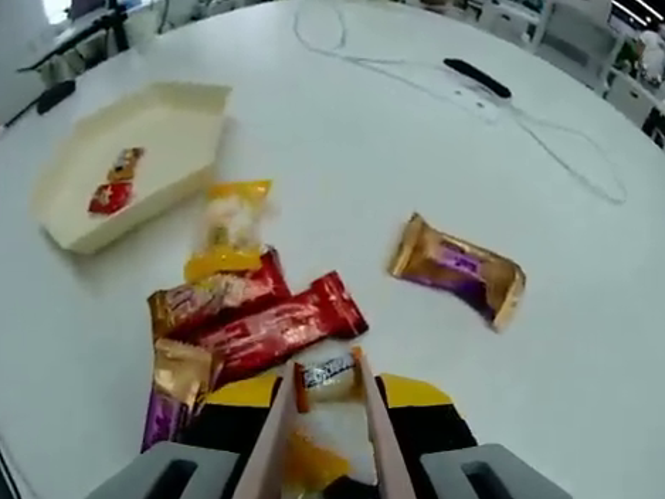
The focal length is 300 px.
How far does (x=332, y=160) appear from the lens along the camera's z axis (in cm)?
22.6

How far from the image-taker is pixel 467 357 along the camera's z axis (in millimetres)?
145

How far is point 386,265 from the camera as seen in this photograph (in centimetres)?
17.7

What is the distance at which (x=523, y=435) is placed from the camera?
117mm

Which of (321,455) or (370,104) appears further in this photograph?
(370,104)

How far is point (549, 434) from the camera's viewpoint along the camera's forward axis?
0.115 meters

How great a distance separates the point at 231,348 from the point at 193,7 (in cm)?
501.9

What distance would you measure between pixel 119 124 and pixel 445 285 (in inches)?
13.69

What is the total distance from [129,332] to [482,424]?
7.98 inches

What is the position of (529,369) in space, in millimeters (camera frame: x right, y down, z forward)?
(116, 72, 140)

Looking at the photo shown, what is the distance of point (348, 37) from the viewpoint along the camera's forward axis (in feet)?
1.377

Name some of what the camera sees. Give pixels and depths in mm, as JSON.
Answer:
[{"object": "cream tray", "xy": [176, 114], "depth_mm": 256}, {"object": "gold bar", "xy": [455, 270], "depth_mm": 159}, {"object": "small wrapped candy", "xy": [328, 376], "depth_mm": 129}, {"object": "yellow packet", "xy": [231, 220], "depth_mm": 166}]

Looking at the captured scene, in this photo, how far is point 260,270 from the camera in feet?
0.498

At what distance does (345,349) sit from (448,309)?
64mm

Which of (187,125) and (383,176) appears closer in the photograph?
(383,176)

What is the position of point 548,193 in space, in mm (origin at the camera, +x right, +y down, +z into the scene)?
(201, -50, 224)

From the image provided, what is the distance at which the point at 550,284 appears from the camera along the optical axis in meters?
0.172

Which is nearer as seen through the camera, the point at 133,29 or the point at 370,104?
the point at 370,104
